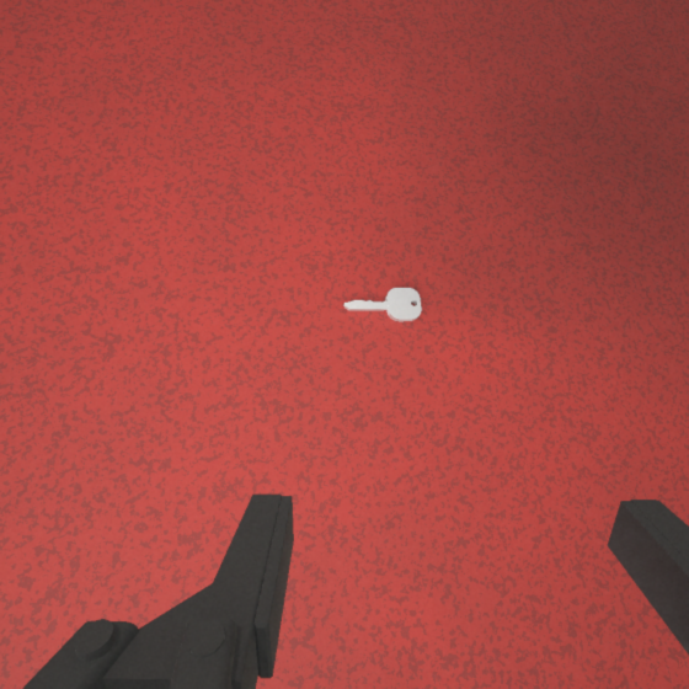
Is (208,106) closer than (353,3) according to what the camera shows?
Yes

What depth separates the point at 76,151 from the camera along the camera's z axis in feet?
0.811

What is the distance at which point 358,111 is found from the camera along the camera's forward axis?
11.27 inches

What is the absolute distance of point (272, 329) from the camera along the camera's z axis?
230 millimetres

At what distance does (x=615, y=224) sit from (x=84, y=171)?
35.3cm

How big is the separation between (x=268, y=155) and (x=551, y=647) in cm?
32.1

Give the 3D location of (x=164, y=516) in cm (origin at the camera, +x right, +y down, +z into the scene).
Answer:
(-8.7, 8.3, 19.5)

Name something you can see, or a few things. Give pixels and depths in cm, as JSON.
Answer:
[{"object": "key", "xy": [393, 304], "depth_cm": 24.0}]

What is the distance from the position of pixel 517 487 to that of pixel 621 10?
16.98 inches

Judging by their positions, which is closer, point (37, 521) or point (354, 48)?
point (37, 521)

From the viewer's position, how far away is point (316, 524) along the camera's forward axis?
0.665ft

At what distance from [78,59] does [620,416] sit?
1.361 ft

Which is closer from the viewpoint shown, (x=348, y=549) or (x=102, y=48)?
(x=348, y=549)

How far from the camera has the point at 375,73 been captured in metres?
0.299

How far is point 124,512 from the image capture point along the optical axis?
193mm

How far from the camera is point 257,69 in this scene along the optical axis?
285mm

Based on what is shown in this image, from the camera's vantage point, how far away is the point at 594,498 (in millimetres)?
225

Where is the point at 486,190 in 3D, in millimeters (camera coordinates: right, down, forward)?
(99, -107, 280)
